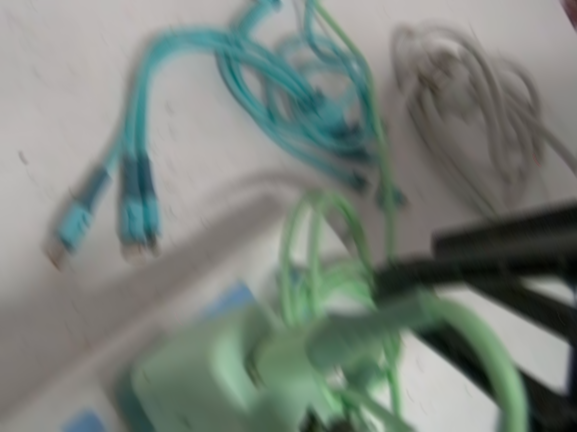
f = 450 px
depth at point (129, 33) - 19.8 cm.
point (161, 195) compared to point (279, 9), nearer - Point (161, 195).
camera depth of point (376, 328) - 9.4 cm.
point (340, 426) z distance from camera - 10.2 cm.
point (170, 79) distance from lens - 20.5 cm.
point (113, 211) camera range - 16.7 cm.
